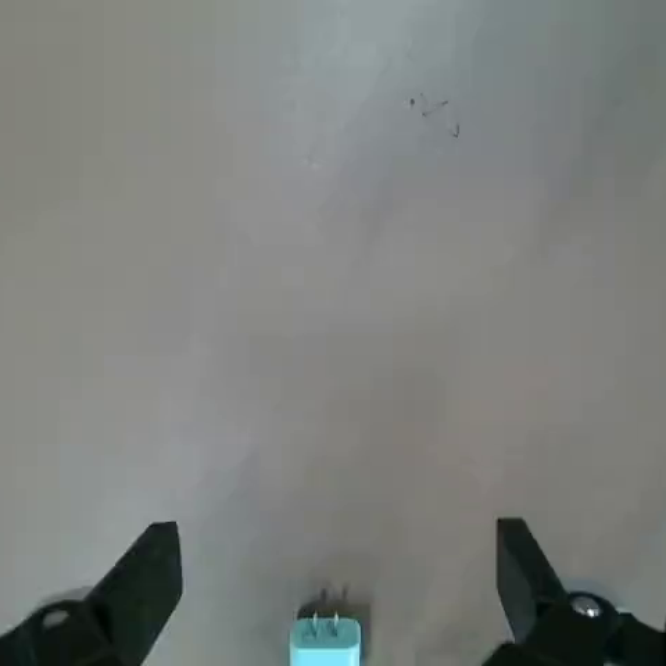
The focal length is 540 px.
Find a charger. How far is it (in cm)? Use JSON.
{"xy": [330, 638], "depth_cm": 32.2}
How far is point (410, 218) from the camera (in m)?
0.298
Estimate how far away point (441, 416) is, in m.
0.320
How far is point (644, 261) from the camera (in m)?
0.310
